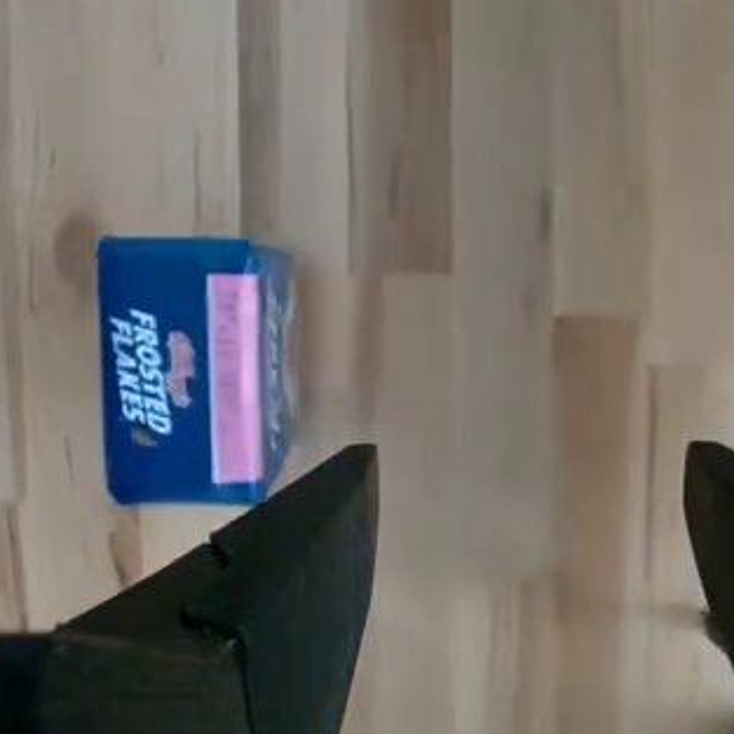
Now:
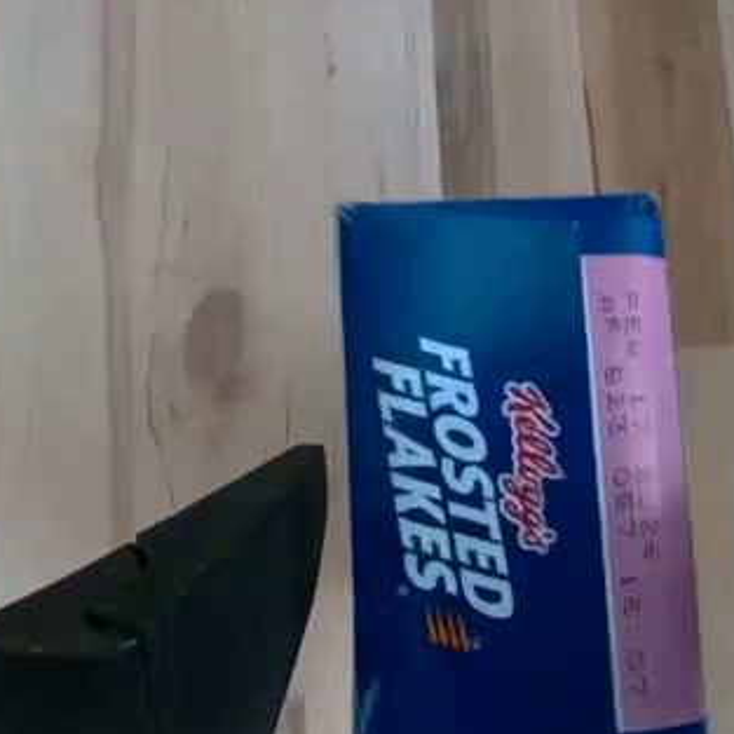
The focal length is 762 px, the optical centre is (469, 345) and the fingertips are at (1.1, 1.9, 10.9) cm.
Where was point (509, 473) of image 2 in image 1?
[170, 372]
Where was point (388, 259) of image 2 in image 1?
[119, 272]
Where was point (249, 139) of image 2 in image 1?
[99, 105]
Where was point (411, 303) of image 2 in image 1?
[128, 293]
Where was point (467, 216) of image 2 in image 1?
[164, 248]
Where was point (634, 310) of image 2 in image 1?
[235, 300]
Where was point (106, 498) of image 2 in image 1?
[2, 355]
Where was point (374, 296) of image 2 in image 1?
[111, 288]
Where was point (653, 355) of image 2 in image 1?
[242, 322]
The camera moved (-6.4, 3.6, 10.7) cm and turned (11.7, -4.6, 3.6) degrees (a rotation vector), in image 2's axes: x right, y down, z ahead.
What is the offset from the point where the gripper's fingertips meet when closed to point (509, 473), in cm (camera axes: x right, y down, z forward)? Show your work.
In image 1: (170, 372)
Lens distortion: small
Corrected for the turn = (170, 372) rotated by (-11.7, 4.6, -3.6) degrees = (238, 545)
Shift in x = 238 - 509 = -271 px
Pixels from centre = 238 - 469 = -231 px
Depth = (focal length * move right - pixels from centre * move ahead) / shift = (762 * (-6.4) - (-231) * 10.7) / (-271) = (-4876.8 - (-2471.7)) / (-271) = -2405.1 / (-271) = 8.9 cm
Right of the camera = (x - centre x) * depth / focal length = (509 - 469) * 8.9 / 762 = 0.5 cm
Down from the camera = (y - centre y) * depth / focal length = (473 - 345) * 8.9 / 762 = 1.5 cm
From the fingertips = (right, down, depth) - fingertips = (0.5, 1.5, 8.9) - (1.1, 1.9, 10.9) = (-0.6, -0.4, -2.0) cm
Would the fingertips close on that exact spot? maybe
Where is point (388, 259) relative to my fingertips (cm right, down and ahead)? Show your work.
In image 1: (119, 272)
Lens distortion: small
Corrected for the turn = (119, 272) rotated by (-11.7, 4.6, -3.6) degrees = (191, 448)
Shift in x = 191 - 388 = -197 px
Pixels from centre = 191 - 469 = -278 px
Depth = (focal length * move right - pixels from centre * move ahead) / shift = (762 * (-6.4) - (-278) * 10.7) / (-197) = (-4876.8 - (-2974.6)) / (-197) = -1902.2 / (-197) = 9.7 cm
Right of the camera = (x - centre x) * depth / focal length = (388 - 469) * 9.7 / 762 = -1.0 cm
Down from the camera = (y - centre y) * depth / focal length = (259 - 345) * 9.7 / 762 = -1.1 cm
From the fingertips = (right, down, depth) - fingertips = (-1.0, -1.1, 9.7) - (1.1, 1.9, 10.9) = (-2.1, -3.0, -1.2) cm
Would the fingertips close on that exact spot? no
